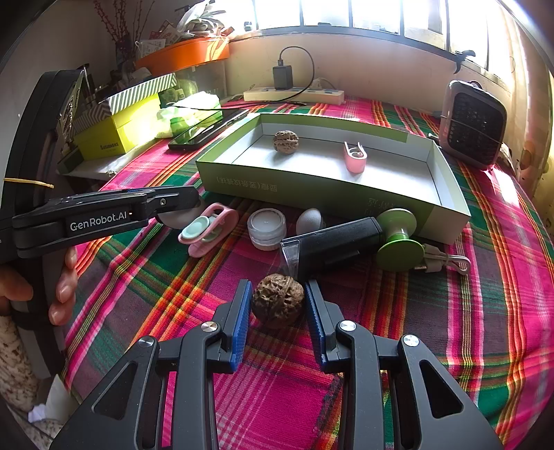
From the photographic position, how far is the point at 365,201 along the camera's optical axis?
5.76 inches

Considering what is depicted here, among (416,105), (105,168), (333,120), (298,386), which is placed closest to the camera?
(298,386)

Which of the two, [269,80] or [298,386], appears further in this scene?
[269,80]

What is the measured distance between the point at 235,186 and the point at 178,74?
49.3 cm

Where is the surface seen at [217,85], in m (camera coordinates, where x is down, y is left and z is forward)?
(-0.453, 0.179, 0.525)

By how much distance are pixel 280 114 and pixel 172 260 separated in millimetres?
229

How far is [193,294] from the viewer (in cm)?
13.4

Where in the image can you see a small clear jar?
(267, 228)

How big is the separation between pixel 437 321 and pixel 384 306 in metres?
0.043

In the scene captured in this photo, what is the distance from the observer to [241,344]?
0.080 m

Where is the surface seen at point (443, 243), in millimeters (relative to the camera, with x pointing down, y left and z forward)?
(10, -143, 141)

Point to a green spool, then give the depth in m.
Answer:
[398,242], 0.112 m

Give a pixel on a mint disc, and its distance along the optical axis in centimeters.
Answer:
[198, 226], 14.6 centimeters

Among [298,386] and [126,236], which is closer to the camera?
[298,386]

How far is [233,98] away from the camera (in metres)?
0.550

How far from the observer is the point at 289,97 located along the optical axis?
435 mm

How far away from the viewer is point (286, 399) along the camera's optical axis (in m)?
0.086

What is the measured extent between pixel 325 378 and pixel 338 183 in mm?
126

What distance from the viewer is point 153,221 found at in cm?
19.0

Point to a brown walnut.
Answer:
[277, 299]

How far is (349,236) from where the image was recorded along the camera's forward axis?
0.124 m
